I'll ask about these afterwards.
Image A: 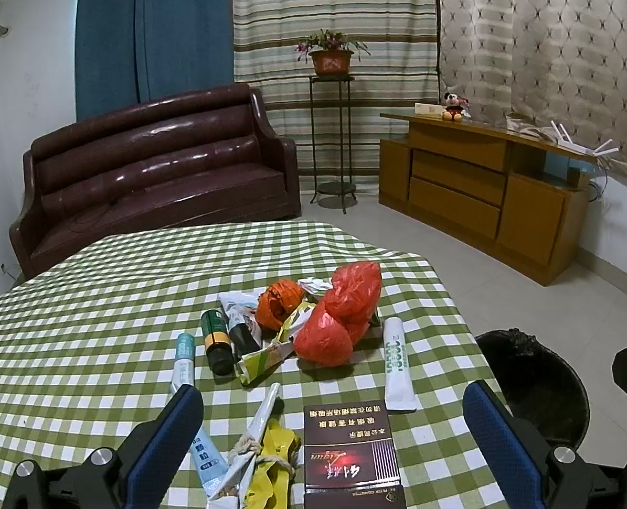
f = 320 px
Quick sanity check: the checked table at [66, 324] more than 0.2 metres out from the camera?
Yes.
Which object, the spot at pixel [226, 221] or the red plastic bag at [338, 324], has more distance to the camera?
The spot at pixel [226, 221].
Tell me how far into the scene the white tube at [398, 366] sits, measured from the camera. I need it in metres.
0.21 metres.
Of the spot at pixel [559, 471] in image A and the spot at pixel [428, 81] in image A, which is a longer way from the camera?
The spot at pixel [428, 81] in image A.
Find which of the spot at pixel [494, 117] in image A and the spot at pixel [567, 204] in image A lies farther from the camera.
The spot at pixel [494, 117] in image A.
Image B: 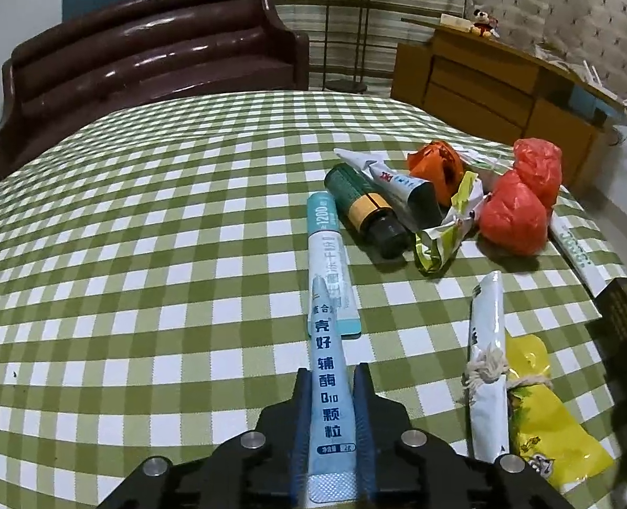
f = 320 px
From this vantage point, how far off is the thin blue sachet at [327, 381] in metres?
0.10 metres.
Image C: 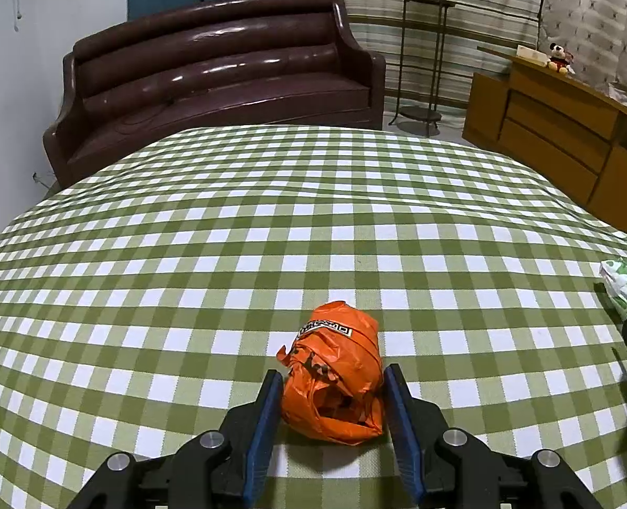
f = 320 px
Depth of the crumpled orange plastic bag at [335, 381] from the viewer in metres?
0.09 metres.
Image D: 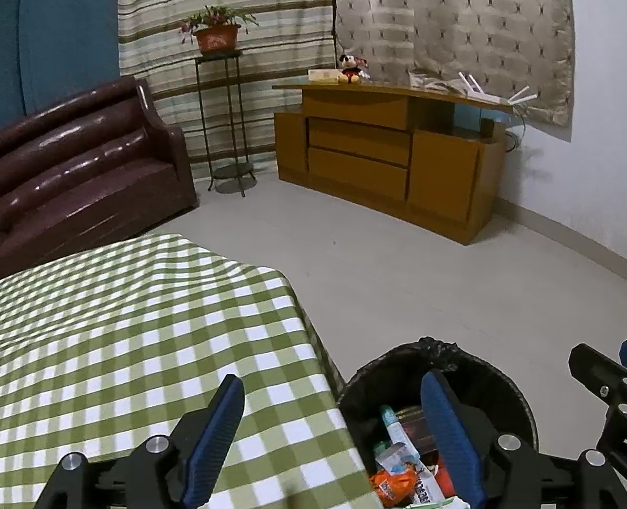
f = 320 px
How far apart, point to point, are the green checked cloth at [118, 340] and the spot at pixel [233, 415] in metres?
0.18 metres.
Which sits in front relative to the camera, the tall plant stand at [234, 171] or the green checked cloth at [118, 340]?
The green checked cloth.
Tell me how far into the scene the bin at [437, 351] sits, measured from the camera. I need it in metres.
0.32 metres.
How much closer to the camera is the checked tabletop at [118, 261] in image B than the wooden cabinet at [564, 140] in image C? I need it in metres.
0.95 metres.
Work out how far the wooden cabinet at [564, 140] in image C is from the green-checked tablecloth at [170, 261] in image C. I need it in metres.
1.65 metres.
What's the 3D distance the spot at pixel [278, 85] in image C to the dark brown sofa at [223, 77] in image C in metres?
0.34 metres.
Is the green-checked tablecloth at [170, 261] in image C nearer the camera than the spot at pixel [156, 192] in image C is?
Yes.
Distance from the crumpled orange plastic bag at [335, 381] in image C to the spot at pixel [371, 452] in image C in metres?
0.04 metres.
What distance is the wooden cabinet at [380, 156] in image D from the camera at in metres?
1.45 metres.
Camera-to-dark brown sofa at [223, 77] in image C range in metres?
1.58 metres.
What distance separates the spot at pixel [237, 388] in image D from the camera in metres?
0.10 metres.
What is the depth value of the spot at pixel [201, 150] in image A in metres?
2.02 metres.
